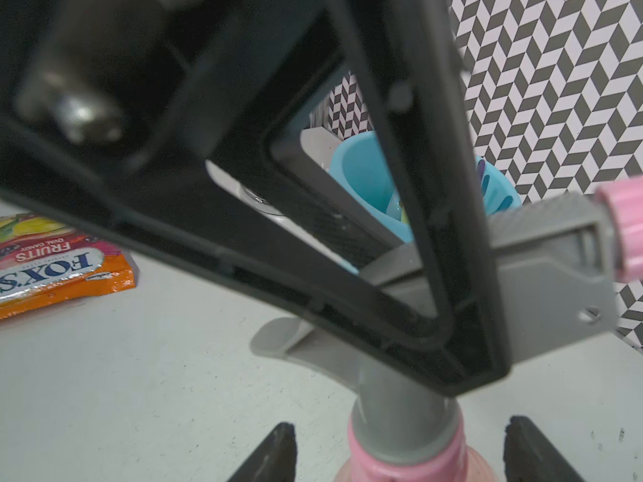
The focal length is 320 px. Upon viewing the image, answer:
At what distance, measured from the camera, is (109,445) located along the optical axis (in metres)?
0.313

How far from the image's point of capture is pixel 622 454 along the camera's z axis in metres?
0.320

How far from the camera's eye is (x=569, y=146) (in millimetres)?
410

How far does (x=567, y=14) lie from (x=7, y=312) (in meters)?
0.713

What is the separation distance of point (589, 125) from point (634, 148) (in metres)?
0.062

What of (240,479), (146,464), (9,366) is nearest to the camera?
(240,479)

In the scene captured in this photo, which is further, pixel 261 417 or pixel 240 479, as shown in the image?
pixel 261 417

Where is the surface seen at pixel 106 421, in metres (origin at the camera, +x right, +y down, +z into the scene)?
(-0.189, 0.153, 0.326)

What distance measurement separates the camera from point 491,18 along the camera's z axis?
1.451 feet

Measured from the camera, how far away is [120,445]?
0.313 m

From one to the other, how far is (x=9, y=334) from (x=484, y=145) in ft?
2.131

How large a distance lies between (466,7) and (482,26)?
0.039 m

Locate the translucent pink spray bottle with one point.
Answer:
[405,448]

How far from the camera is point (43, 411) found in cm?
33.1

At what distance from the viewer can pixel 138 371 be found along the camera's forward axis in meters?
0.360

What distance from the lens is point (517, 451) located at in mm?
71

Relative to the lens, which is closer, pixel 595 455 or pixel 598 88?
pixel 595 455

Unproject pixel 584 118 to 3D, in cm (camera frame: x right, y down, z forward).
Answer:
(36.4, -16.0, 38.6)
